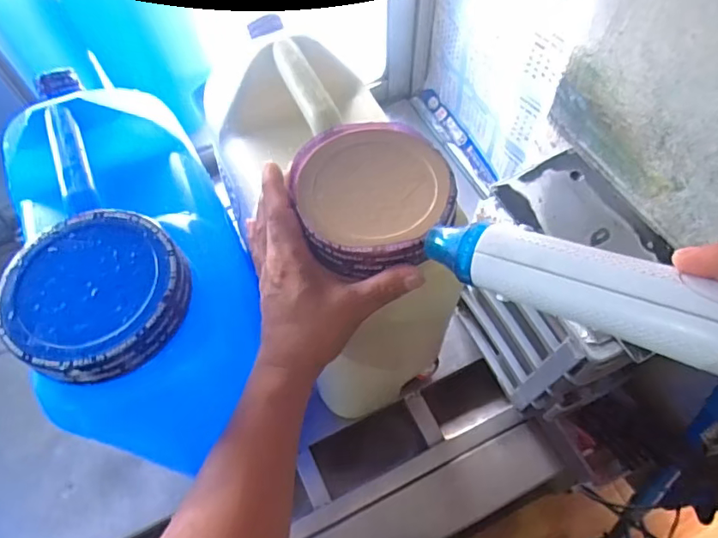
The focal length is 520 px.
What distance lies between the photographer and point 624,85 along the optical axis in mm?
526

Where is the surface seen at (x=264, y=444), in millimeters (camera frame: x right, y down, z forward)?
(-61, 113, 337)

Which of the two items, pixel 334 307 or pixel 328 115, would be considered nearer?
pixel 334 307

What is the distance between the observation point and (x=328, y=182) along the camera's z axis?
393 mm

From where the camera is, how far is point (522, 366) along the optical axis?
66.7cm

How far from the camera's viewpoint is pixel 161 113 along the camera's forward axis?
0.528m

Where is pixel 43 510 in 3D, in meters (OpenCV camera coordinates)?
(-0.422, 0.322, 0.697)

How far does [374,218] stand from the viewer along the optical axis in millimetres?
376

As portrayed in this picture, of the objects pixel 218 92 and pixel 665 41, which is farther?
pixel 218 92

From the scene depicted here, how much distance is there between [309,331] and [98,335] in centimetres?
13.3

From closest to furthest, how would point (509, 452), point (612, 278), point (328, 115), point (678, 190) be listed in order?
point (612, 278)
point (328, 115)
point (678, 190)
point (509, 452)

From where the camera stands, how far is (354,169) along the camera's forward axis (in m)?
0.402

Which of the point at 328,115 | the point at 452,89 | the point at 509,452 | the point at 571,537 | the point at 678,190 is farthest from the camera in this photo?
the point at 571,537

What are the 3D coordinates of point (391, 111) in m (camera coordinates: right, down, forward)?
(0.062, -0.301, 1.004)

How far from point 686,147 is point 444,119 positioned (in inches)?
20.60

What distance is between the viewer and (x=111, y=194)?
1.425ft

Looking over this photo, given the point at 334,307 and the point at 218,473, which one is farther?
the point at 334,307

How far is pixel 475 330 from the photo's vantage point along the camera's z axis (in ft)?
2.484

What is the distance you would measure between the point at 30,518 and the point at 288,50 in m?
0.685

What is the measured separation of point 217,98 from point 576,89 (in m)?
0.393

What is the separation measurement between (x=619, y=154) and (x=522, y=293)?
1.191 ft

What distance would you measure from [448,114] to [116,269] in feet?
2.468

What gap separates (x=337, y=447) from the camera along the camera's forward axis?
0.766 metres
